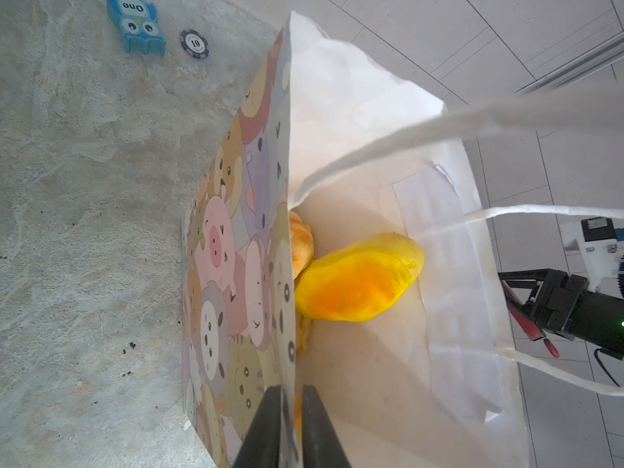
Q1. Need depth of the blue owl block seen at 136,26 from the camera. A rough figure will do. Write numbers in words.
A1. Thirty-two centimetres.

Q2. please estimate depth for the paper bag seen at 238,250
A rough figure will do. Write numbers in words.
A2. Fifteen centimetres.

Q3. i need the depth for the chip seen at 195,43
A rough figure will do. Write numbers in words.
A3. Thirty-seven centimetres.

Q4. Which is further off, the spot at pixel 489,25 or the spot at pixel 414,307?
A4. The spot at pixel 489,25.

